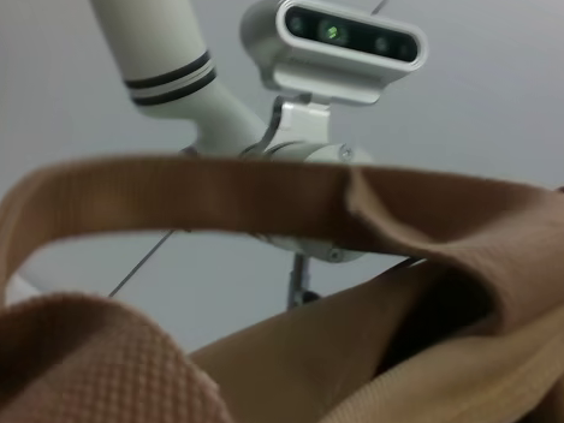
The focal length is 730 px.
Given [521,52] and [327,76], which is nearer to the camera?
[327,76]

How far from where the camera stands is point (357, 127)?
0.89 m

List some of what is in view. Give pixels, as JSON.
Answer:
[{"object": "tan canvas", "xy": [89, 382]}, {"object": "webbing handle", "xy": [209, 198]}]

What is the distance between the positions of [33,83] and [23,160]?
0.09 m

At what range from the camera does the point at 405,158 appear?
0.91m

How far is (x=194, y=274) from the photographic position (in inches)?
35.39

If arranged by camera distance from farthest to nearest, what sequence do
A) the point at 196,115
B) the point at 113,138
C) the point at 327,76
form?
the point at 113,138 > the point at 196,115 > the point at 327,76

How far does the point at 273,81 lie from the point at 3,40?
55.4 cm

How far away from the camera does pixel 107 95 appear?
842mm

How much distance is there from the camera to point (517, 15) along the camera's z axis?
892mm

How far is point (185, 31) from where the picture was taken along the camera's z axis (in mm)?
439

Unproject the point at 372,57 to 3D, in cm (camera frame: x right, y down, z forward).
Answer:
(4.5, -7.7, 36.0)

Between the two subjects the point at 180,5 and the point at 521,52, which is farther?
the point at 521,52

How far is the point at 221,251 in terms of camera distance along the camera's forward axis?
897mm

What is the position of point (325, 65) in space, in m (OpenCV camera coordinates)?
(0.022, -0.073, 0.363)

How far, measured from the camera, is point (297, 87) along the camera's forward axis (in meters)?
0.37

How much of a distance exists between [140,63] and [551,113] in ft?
2.13

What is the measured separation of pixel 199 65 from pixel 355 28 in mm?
126
